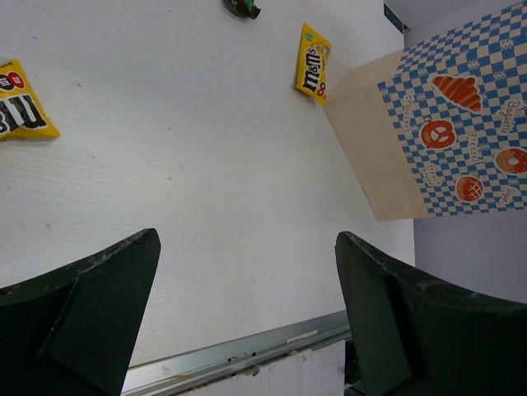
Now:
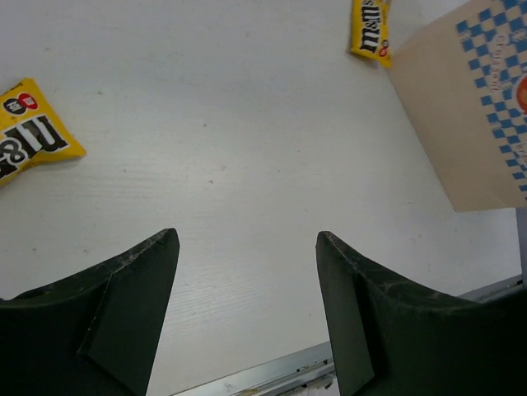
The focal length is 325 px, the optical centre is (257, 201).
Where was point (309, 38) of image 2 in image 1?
[262, 70]
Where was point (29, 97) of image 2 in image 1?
[17, 77]
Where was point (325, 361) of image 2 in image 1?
[254, 353]
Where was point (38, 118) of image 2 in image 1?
[23, 96]
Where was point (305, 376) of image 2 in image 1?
[235, 366]
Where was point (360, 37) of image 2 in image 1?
[303, 77]
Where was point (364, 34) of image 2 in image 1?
[307, 75]
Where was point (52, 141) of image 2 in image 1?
[34, 119]
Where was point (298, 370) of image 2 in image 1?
[229, 359]
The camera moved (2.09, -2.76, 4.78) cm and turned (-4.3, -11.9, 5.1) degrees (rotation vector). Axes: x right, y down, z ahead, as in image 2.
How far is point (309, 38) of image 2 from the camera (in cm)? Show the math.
Match in image 1: (262, 70)
Lens distortion: small
Corrected for the turn = (262, 70) rotated by (4.3, 11.9, -5.1) degrees = (318, 34)
Shift in x = 318 − 309 = 9 px, too small to triangulate
Depth by eye ≈ 39.4 cm
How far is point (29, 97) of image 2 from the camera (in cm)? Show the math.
Match in image 1: (17, 77)
Lens distortion: small
Corrected for the turn = (17, 77) rotated by (4.3, 11.9, -5.1) degrees = (94, 82)
Shift in x = 94 − 29 = 65 px
Pixels from centre = 94 − 257 = -163 px
Depth = (focal length × move right − pixels from centre × move ahead) / shift = (325 × 2.09 − (-163) × 4.78) / 65 = (679.25 − (-779.14)) / 65 = 1458.39 / 65 = 22.4 cm
